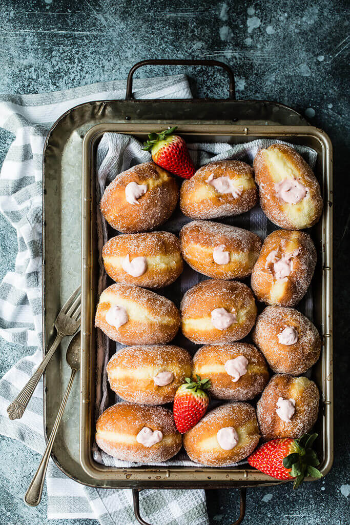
the fresh strawberry seen at (x=287, y=459) size along longest axis: 7 cm
longest side of the sugar-coated donut seen at (x=137, y=433): 8 cm
the donut seen at (x=287, y=188) depth: 68 cm
est. length of the donut seen at (x=287, y=188): 9 cm
